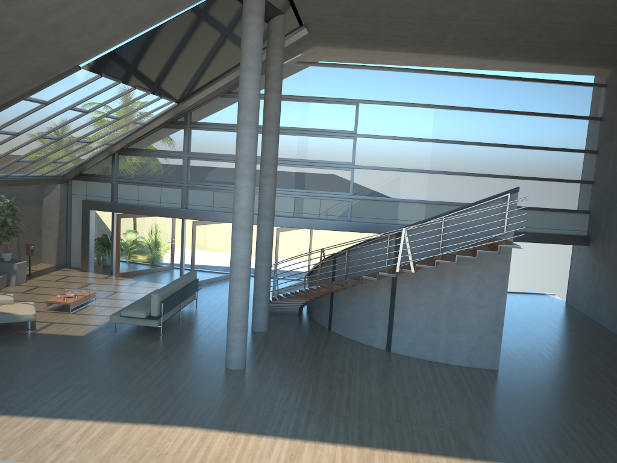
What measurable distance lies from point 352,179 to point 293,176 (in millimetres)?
1727

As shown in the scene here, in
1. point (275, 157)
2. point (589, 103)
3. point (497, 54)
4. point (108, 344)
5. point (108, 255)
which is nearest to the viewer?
point (108, 344)

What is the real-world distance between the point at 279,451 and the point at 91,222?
12.1 metres

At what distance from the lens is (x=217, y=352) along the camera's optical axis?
34.6 ft

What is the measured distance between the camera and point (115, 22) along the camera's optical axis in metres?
8.46

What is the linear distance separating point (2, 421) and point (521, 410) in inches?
310

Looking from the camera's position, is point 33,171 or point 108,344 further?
point 33,171

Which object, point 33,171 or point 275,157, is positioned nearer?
point 275,157

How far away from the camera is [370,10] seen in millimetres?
11300

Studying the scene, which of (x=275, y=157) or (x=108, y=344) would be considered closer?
(x=108, y=344)

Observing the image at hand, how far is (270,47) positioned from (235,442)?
7.94 metres

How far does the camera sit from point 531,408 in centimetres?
893

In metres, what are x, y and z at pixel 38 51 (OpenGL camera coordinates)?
(-4.19, 2.79, -8.29)

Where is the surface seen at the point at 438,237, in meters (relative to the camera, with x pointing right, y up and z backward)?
(2.59, -0.13, -10.61)

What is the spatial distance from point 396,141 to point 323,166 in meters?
2.20

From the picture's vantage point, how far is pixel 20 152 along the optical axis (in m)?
12.5

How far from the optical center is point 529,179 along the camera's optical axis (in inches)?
620

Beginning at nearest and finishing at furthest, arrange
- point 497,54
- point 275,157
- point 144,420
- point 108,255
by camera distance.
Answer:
point 144,420, point 275,157, point 497,54, point 108,255

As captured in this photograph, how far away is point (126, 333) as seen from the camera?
11336mm

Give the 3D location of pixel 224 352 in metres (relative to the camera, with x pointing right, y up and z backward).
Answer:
(-1.66, -2.40, -10.58)

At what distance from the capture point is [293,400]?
8.63 metres

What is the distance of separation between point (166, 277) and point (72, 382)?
27.1 feet

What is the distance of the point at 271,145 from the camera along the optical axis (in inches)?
456
